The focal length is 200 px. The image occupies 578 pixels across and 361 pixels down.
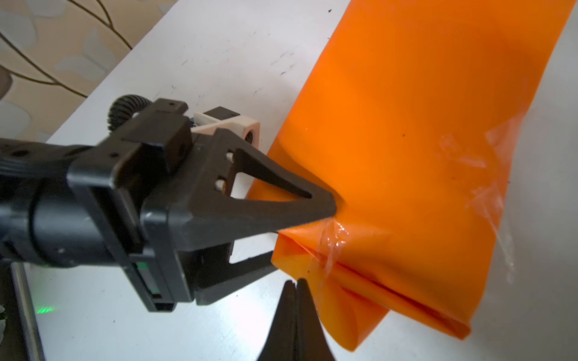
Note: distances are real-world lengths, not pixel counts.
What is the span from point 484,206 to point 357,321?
3.50 inches

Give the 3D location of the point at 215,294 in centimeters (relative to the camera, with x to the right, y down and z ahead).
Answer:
(-4.7, 6.5, 11.7)

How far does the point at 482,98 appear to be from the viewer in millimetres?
120

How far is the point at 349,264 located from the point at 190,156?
0.339 ft

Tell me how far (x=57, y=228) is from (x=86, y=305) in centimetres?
23.9

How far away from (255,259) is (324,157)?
3.01 inches

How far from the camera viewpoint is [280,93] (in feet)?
0.849

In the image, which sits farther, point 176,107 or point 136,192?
point 176,107

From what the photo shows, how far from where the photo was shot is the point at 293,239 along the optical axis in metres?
0.126

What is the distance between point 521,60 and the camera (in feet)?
0.397

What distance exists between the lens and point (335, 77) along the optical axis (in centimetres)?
14.4

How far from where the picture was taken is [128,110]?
0.378ft

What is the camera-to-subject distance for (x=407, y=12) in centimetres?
14.2

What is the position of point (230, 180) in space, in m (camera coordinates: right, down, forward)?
(-0.036, 0.002, 0.112)

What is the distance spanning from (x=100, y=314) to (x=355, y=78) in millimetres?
352

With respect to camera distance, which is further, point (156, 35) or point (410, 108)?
point (156, 35)

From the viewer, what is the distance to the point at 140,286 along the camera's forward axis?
10.3cm

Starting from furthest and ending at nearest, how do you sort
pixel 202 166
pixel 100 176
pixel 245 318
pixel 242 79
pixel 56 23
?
pixel 56 23 → pixel 242 79 → pixel 245 318 → pixel 202 166 → pixel 100 176

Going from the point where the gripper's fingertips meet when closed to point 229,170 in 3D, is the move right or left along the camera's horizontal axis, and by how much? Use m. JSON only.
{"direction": "left", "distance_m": 0.034}

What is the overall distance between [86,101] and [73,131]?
0.059m

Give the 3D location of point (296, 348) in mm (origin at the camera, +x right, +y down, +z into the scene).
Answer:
(0, 48, 60)

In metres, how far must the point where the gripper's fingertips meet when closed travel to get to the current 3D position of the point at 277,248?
0.038

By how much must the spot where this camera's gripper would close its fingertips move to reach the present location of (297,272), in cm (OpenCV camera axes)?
(0.2, 0.5, 3.0)

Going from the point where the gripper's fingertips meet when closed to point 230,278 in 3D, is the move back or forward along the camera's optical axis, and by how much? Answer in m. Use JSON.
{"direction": "forward", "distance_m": 0.024}

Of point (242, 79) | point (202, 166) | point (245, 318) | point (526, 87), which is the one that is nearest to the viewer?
point (202, 166)

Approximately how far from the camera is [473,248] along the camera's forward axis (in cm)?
10.4

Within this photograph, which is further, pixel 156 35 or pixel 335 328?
pixel 156 35
